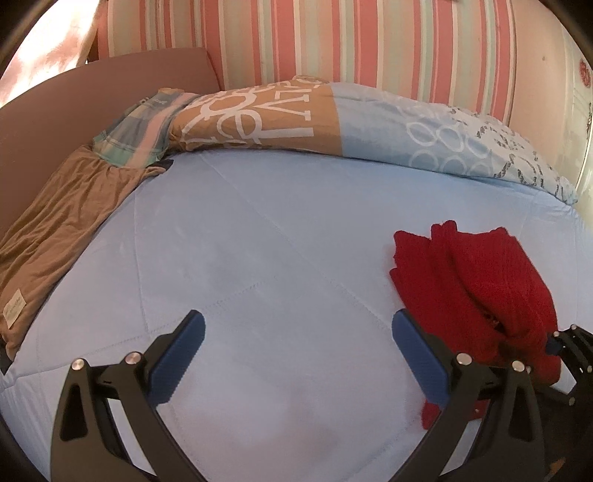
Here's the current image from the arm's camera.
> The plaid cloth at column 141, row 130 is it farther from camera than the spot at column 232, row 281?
Yes
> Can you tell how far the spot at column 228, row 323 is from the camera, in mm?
242 mm
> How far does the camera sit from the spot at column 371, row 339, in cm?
22 cm
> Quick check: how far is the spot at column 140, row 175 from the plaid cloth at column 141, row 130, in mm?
288 mm
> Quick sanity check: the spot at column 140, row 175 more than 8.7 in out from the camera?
Yes
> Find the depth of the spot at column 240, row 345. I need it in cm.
22 cm
